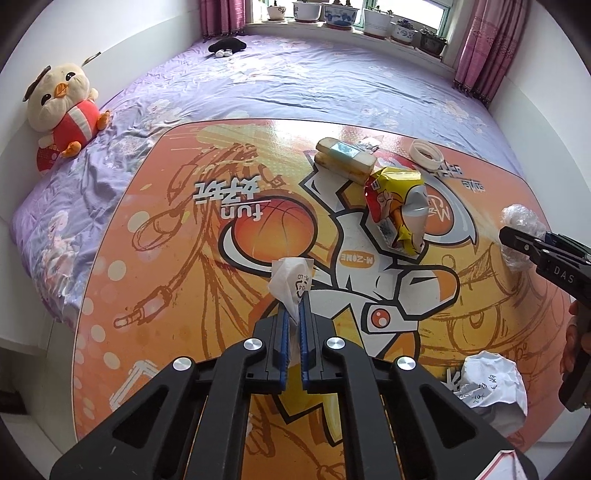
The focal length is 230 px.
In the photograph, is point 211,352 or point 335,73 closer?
point 211,352

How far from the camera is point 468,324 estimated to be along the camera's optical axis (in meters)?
0.124

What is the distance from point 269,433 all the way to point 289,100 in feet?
2.817

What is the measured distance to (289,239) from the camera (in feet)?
0.503

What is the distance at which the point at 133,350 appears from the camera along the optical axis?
109 millimetres

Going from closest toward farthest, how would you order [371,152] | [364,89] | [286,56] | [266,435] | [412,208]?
[266,435]
[412,208]
[371,152]
[364,89]
[286,56]

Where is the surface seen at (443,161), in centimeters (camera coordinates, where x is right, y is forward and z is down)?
(17.5, 21.1, -9.6)

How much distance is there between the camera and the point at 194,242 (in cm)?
15.0

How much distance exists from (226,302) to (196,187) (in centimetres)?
10.3

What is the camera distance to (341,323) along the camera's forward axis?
12.7cm

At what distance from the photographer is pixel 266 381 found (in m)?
0.066

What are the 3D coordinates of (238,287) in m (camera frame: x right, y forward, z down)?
(-0.035, 0.136, 0.027)

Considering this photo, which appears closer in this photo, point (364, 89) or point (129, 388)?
point (129, 388)

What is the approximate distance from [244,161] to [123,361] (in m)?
0.188

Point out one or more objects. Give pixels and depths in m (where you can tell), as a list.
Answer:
- wad (521, 217)
- orange cartoon-print table (154, 259): 0.142 m
- beige wrapped block (345, 158): 0.167 m
- plush chick (62, 107)
- yellow snack wrapper (397, 207): 0.142 m
- small white printed plastic scrap (290, 280): 0.117 m

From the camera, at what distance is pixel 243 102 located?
0.675 metres

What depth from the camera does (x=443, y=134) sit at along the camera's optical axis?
2.270 ft

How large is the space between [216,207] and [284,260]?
3.08 inches
